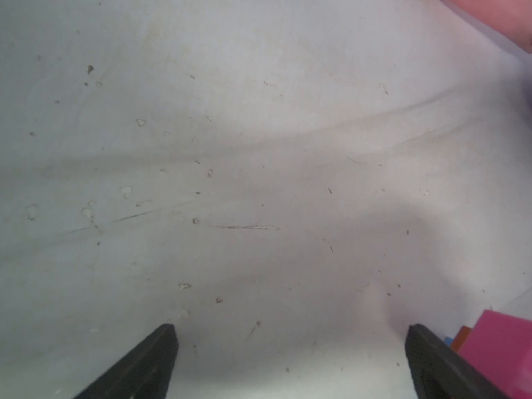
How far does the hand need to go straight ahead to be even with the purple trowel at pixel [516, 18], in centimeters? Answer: 11.3 centimeters
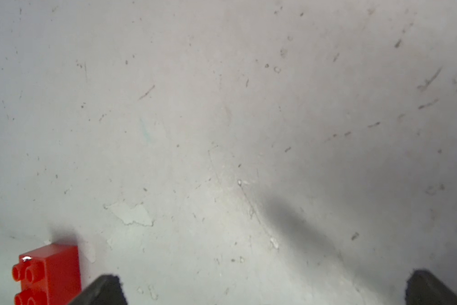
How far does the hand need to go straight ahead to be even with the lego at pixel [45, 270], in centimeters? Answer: 5.9 centimeters
